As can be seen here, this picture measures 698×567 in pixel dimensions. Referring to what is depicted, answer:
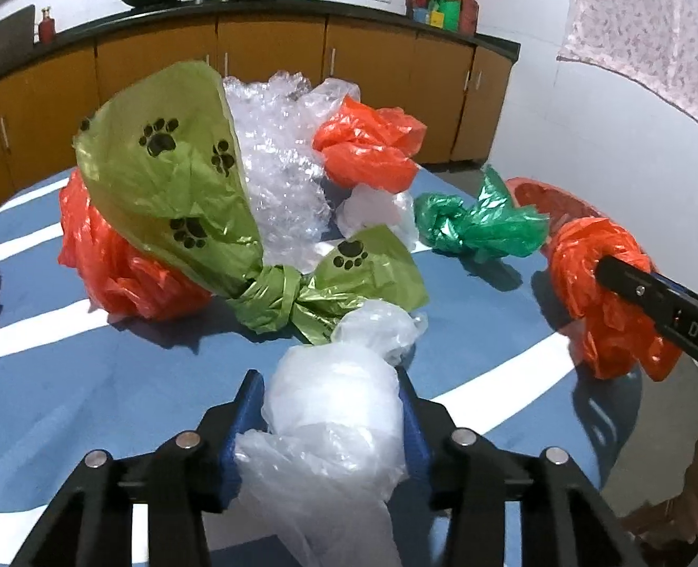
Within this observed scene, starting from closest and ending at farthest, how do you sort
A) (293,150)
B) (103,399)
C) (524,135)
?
(103,399)
(293,150)
(524,135)

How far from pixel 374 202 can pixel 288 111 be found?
0.255 ft

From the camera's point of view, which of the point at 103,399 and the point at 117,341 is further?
the point at 117,341

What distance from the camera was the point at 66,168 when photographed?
68.6 cm

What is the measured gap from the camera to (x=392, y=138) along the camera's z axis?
0.217 m

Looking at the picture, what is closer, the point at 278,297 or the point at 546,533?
the point at 546,533

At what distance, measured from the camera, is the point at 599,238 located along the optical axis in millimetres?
154

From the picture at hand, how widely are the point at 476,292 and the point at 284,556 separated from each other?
17.9cm

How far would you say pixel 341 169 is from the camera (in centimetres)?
16.9

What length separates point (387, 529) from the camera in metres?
0.066

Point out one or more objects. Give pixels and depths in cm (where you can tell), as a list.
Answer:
- blue striped table (65, 400): 10.4 cm
- crumpled clear white plastic bag (328, 426)
- dark green bag (481, 226): 19.8 cm
- green paw-print bag (180, 189): 10.5 cm

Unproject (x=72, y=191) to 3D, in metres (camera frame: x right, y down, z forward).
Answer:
(-0.155, -0.055, 0.129)

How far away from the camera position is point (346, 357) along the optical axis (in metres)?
0.101

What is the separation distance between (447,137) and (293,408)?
1.672 m

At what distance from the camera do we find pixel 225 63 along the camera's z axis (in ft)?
2.592

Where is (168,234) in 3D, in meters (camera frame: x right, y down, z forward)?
(-0.067, -0.019, 0.107)

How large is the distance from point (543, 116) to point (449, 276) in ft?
5.646

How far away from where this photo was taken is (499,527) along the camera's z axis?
44mm
